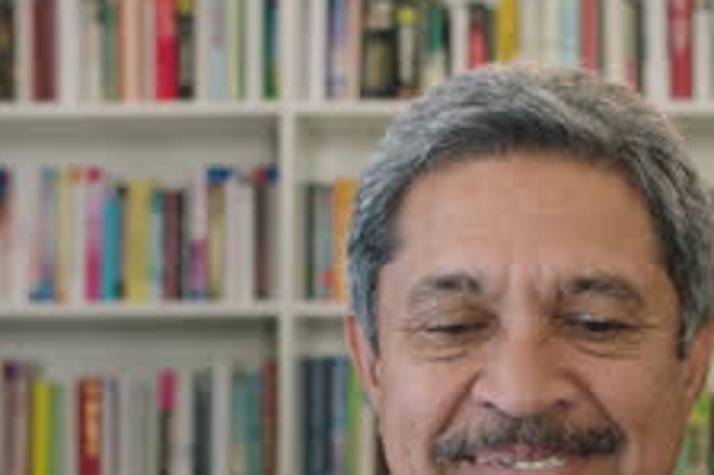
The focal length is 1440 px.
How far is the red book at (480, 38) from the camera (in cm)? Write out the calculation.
Edges: (480, 1), (480, 65)
Real size ≈ 12.6 cm
Size in pixels = 65 - 1 = 64 px
Distance = focal length · real size / size in pixels = 1440 · 12.6 / 64 = 283.5 cm
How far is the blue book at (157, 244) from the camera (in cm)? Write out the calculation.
Edges: (156, 188), (156, 300)
Real size ≈ 22.1 cm
Size in pixels = 300 - 188 = 112 px
Distance = focal length · real size / size in pixels = 1440 · 22.1 / 112 = 284.1 cm
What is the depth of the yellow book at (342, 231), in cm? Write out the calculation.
Edges: (346, 177), (334, 298)
Real size ≈ 23.6 cm
Size in pixels = √((346 - 334)² + (298 - 177)²) = 122 px
Distance = focal length · real size / size in pixels = 1440 · 23.6 / 122 = 278.6 cm
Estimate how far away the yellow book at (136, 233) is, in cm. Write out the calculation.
Edges: (139, 179), (136, 301)
Real size ≈ 23.9 cm
Size in pixels = √((139 - 136)² + (301 - 179)²) = 122 px
Distance = focal length · real size / size in pixels = 1440 · 23.9 / 122 = 282.1 cm
